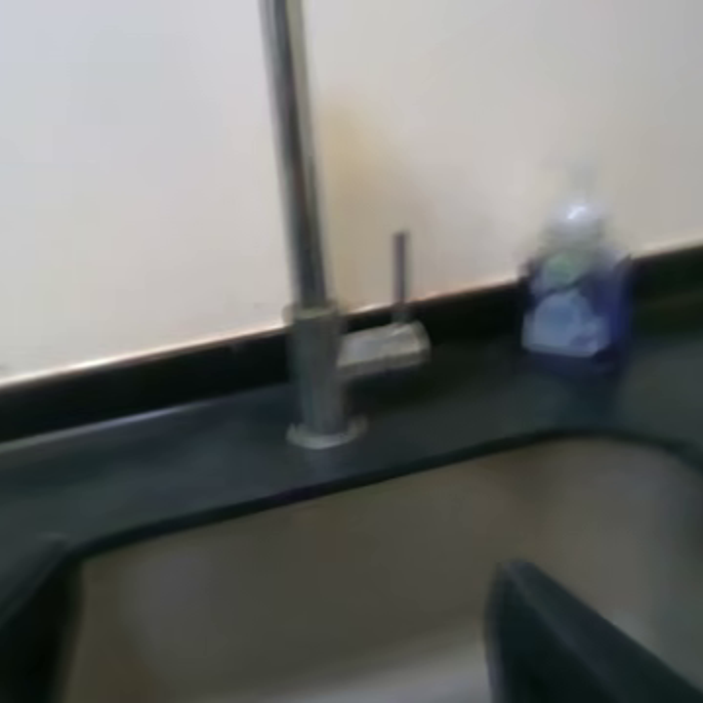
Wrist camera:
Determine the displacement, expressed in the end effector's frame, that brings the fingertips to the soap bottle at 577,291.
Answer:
Right 7.7 in / down 3.7 in / forward 13.3 in
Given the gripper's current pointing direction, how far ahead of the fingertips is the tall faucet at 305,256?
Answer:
Approximately 11.5 in
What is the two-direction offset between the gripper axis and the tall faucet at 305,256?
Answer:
Right 0.3 in / down 2.1 in
